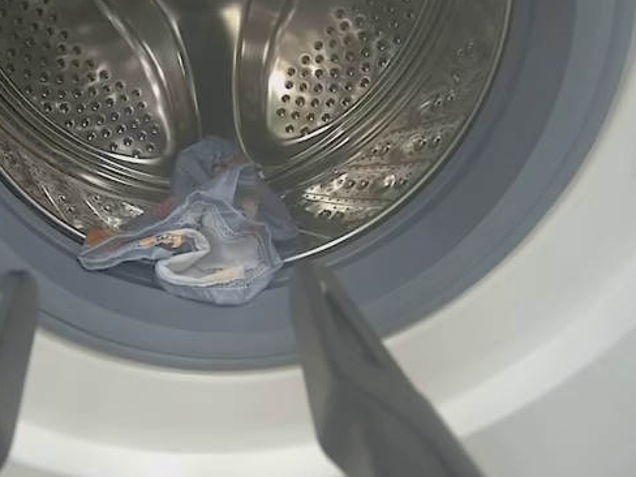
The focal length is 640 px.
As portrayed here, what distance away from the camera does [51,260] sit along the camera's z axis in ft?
1.02

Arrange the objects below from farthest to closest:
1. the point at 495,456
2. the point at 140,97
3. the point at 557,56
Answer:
the point at 140,97, the point at 495,456, the point at 557,56

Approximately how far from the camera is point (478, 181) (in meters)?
0.34

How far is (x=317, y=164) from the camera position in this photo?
63.4cm

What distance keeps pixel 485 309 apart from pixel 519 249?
0.126 feet

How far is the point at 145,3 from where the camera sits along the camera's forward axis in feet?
1.72

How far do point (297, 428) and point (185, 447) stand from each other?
65 mm

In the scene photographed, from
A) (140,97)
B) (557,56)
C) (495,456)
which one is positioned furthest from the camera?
(140,97)

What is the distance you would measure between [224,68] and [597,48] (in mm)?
356

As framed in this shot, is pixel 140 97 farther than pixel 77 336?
Yes

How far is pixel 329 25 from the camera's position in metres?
0.57

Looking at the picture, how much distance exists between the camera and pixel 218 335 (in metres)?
0.34

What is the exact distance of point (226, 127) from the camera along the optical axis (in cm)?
60.1

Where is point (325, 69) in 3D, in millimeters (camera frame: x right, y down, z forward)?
(6, -154, 593)

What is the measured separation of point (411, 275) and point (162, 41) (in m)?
0.33

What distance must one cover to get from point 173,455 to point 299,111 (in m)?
0.34

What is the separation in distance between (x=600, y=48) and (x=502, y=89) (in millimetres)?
53

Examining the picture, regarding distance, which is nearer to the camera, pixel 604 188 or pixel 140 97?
pixel 604 188

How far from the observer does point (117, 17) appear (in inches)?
20.62

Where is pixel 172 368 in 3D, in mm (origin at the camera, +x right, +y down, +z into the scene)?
(-78, 69, 347)

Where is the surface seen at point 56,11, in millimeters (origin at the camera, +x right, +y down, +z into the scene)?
(-218, -192, 503)

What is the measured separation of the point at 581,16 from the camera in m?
0.28
